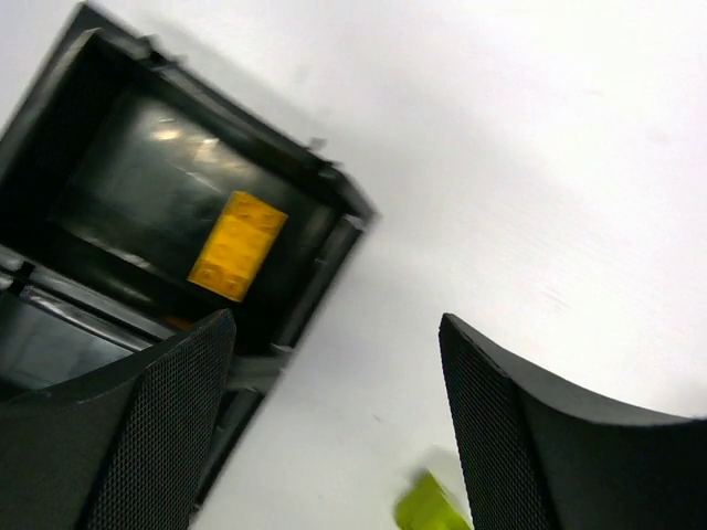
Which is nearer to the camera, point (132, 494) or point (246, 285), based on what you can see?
point (132, 494)

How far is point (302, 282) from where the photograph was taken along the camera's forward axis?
0.275 metres

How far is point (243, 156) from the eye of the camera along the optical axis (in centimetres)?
27.9

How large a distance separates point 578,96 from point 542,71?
39 millimetres

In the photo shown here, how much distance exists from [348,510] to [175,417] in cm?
29.6

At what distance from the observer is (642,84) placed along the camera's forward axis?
0.360 meters

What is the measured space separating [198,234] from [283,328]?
8.3cm

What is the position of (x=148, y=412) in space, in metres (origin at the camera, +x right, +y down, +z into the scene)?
(-0.043, 0.031, 0.091)

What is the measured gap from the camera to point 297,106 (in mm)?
288

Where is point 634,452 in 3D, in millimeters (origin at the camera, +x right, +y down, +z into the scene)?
(31, 20, 46)

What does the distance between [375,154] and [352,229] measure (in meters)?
0.070

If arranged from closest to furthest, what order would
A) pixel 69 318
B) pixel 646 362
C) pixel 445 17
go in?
pixel 69 318 → pixel 445 17 → pixel 646 362

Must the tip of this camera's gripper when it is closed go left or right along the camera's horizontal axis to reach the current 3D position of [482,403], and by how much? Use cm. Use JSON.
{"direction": "right", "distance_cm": 3.6}

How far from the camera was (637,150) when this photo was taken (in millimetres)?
369

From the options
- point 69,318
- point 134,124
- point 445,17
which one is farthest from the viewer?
point 445,17

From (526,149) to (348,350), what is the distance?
21.0 centimetres

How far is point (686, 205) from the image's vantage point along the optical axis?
1.292 feet

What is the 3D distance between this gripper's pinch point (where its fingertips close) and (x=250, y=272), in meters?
0.136

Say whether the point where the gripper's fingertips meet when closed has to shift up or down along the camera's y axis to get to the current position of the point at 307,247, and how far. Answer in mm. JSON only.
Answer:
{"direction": "up", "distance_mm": 32}

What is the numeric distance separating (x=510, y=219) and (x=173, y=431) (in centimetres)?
30.7

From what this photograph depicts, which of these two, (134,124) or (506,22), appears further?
(506,22)

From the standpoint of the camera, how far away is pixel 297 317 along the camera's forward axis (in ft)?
0.893

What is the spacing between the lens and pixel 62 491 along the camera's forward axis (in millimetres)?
66

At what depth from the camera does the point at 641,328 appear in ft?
1.323

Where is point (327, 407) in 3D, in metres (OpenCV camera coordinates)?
(-0.019, 0.107, 0.329)

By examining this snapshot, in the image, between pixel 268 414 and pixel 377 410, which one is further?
pixel 377 410

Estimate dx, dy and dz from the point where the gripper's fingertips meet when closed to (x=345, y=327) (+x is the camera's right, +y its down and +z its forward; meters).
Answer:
(0.001, 0.027, 0.173)
